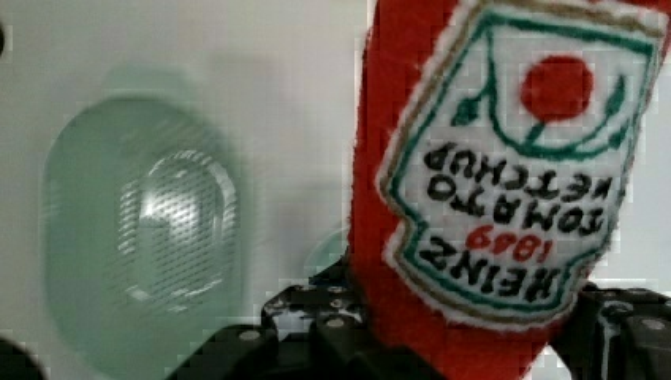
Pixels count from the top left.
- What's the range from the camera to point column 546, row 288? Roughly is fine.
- 12cm
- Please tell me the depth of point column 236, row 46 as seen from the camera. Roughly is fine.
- 43cm
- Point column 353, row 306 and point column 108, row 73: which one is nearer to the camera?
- point column 353, row 306
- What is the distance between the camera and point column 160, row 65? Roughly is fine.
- 43cm
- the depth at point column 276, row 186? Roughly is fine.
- 43cm
